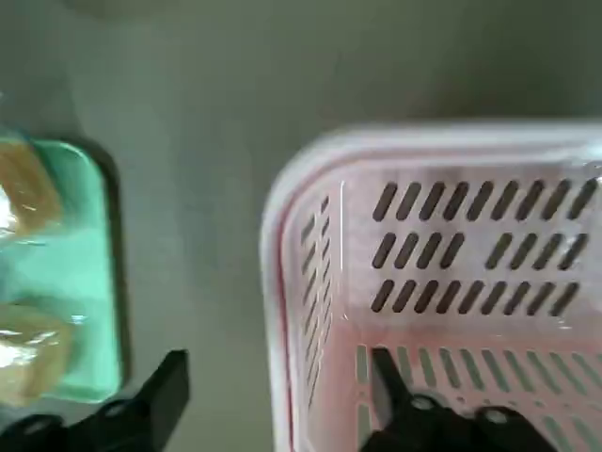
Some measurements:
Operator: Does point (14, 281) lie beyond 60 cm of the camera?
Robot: nope
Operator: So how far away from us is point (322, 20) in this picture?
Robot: 26.4 cm
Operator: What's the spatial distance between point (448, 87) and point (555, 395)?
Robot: 22.7 cm
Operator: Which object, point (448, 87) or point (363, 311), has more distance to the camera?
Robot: point (363, 311)
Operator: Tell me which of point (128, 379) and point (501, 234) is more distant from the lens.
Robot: point (128, 379)
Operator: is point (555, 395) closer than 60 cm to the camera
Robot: yep
